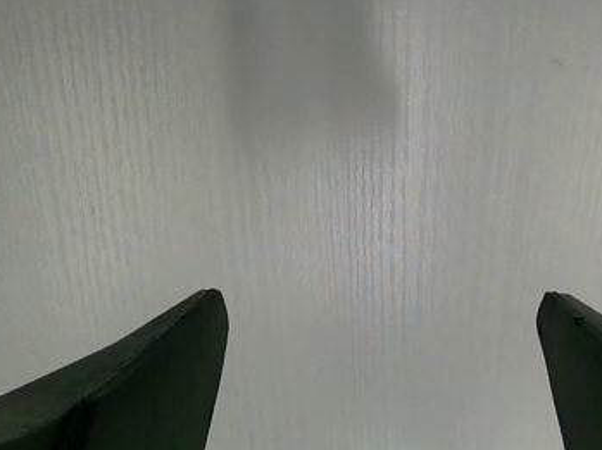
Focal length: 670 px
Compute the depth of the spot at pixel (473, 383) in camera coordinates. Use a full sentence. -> The spot at pixel (473, 383) lies at roughly 27.1 centimetres from the camera.
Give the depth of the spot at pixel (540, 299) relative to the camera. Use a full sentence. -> Measured from the camera, the spot at pixel (540, 299) is 25.7 centimetres away.
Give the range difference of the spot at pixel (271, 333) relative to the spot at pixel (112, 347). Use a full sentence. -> The depth gap between the spot at pixel (112, 347) and the farther spot at pixel (271, 333) is 14.1 centimetres.
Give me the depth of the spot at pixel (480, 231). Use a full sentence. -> From where the picture was taken, the spot at pixel (480, 231) is about 24.4 centimetres away.
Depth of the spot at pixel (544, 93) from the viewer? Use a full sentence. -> Along the camera's viewing axis, the spot at pixel (544, 93) is 22.5 centimetres out.
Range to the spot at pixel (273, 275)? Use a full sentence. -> In this image, the depth of the spot at pixel (273, 275) is roughly 24.5 centimetres.
